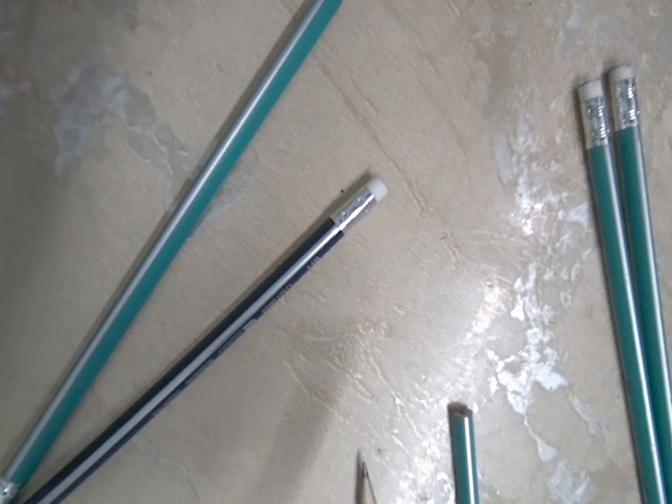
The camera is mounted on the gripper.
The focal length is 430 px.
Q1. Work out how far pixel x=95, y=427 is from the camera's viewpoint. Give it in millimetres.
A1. It's roughly 131 millimetres from the lens.

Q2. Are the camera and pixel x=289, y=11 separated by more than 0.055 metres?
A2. Yep.

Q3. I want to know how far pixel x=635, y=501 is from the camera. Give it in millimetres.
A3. 146 millimetres.

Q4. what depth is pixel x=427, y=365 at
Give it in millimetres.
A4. The camera is 137 millimetres from pixel x=427, y=365.

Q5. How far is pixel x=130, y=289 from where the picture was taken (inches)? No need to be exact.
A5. It's about 5 inches away.

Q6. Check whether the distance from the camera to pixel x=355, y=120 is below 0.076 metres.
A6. Nope.

